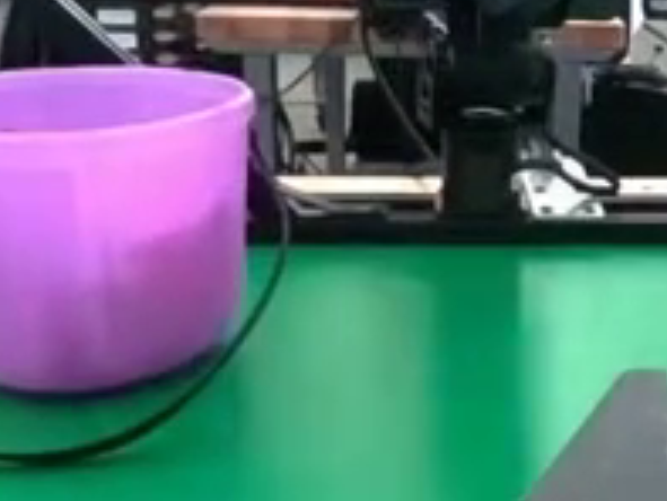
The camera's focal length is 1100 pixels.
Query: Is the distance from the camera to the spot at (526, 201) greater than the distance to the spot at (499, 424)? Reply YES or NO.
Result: YES
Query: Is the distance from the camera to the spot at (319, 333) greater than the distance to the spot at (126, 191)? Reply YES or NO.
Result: YES
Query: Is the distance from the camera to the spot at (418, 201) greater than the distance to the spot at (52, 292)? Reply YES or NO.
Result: YES
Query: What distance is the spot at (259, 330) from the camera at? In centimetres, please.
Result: 59.9 cm
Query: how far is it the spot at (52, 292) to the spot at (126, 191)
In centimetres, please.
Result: 5.9 cm
